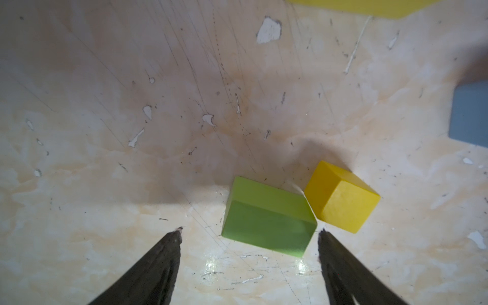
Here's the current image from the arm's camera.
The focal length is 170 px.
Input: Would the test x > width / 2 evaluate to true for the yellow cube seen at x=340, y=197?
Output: yes
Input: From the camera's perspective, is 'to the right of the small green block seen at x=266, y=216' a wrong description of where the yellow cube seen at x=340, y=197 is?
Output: no
